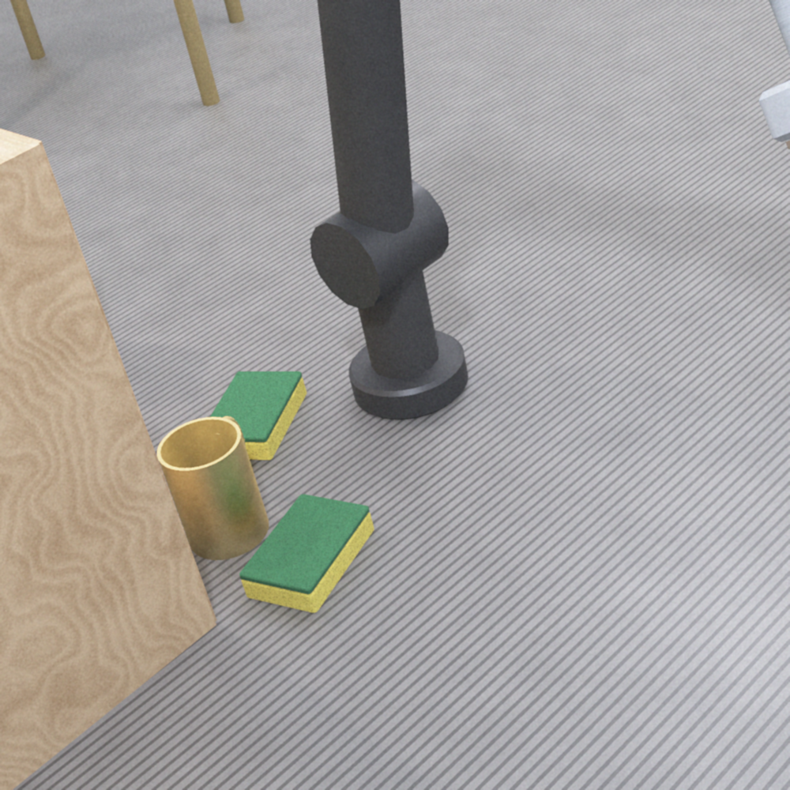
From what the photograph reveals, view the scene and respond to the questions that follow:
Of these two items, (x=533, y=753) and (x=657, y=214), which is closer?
(x=533, y=753)

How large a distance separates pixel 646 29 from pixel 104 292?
0.932 m

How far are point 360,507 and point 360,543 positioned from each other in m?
0.031

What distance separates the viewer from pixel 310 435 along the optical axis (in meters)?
1.307

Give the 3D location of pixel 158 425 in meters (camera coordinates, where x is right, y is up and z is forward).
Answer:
(-0.246, -0.032, 1.373)

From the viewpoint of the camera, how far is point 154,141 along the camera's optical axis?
6.593 ft

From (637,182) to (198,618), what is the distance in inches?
32.31

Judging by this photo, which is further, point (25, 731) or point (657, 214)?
point (657, 214)

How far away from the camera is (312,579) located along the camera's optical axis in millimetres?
1092

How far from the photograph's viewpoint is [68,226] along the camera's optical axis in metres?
0.895

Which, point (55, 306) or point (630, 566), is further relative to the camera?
point (630, 566)

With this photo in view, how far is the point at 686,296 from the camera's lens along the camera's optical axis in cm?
138.5

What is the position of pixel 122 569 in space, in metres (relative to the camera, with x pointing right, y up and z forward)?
(-0.210, -0.134, 1.018)

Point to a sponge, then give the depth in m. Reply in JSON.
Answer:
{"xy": [262, 408], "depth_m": 1.312}

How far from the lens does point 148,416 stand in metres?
1.390

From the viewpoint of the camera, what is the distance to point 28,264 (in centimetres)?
88.2

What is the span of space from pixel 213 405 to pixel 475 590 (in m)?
0.420

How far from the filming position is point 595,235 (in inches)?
60.04
